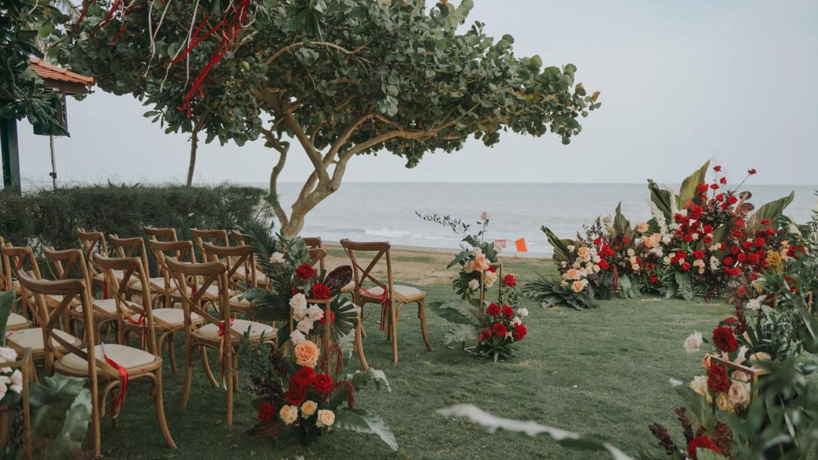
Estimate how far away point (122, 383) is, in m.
2.46
